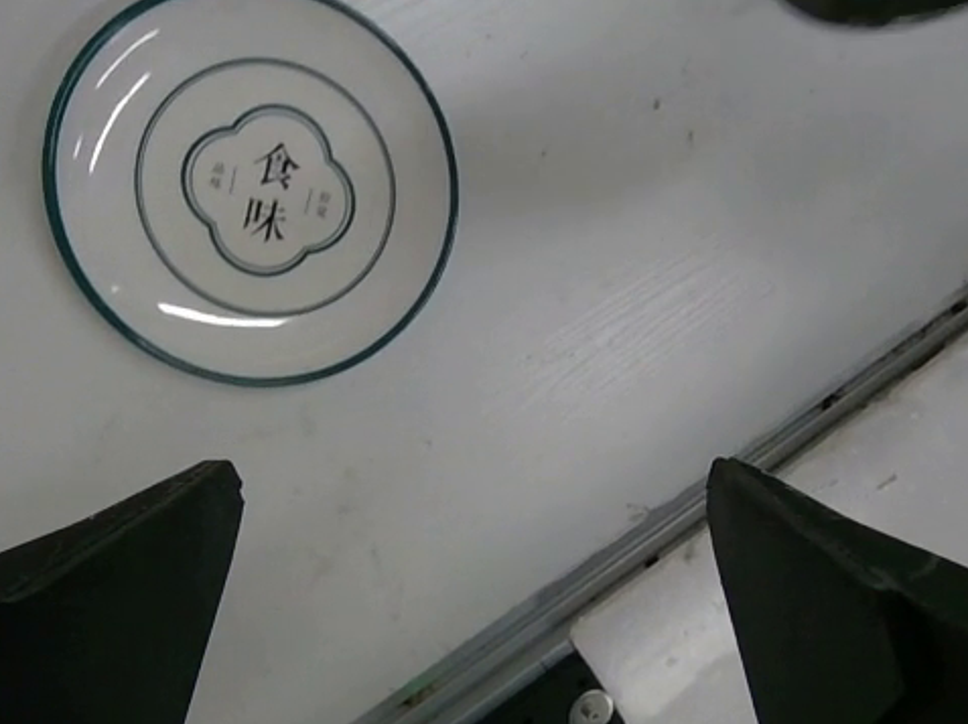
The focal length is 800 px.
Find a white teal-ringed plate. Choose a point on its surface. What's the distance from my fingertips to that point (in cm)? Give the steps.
Where the fingertips would meet: pixel (467, 477), depth ~ 14.9 cm
White teal-ringed plate: pixel (252, 165), depth ~ 36.4 cm
Forward = object depth - fingertip depth = 36.4 - 14.9 = 21.5 cm
Right of the fingertips ~ -10.8 cm
Down from the fingertips ~ -12.0 cm
Distance = sqrt(forward**2 + right**2 + down**2) = sqrt(21.5**2 + (-10.8)**2 + (-12.0)**2) = 26.9 cm
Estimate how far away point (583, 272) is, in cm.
43.4
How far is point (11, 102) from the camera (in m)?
0.332
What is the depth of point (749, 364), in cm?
48.2
